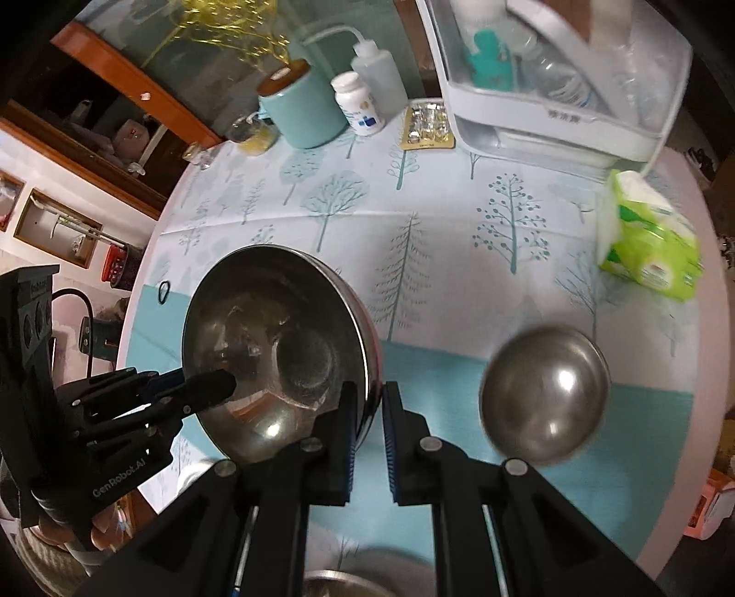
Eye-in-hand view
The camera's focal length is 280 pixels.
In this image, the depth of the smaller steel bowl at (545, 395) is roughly 18.9 centimetres.
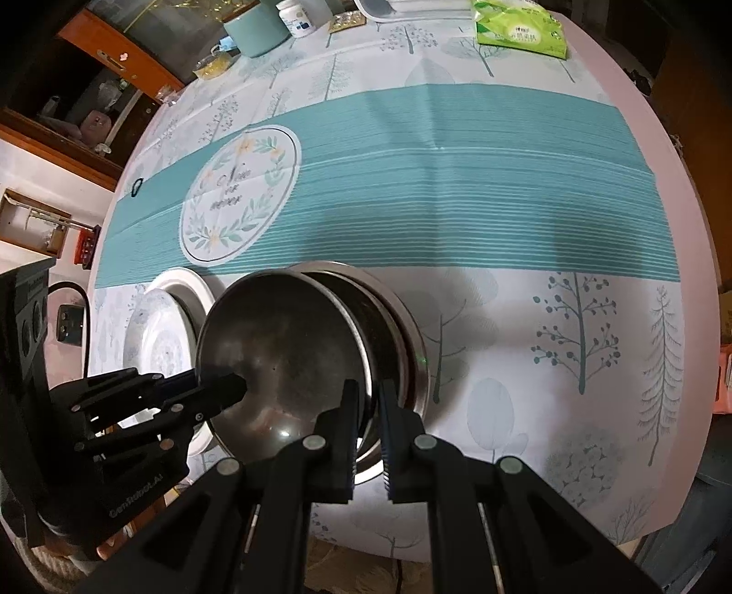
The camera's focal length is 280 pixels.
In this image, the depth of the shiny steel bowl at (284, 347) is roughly 15.6 centimetres.
